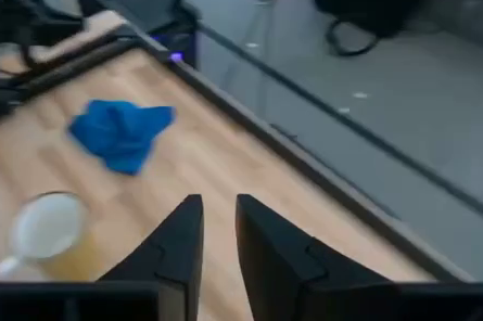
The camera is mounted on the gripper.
Operator: how to center the jaws on the mug at (52, 242)? left or right, up or down, how much
Robot: Left 18 centimeters, then down 20 centimeters.
Operator: What is the forward (approach-axis) distance from the jaw tips to the mug at (52, 242)?
Robot: 26 centimeters.
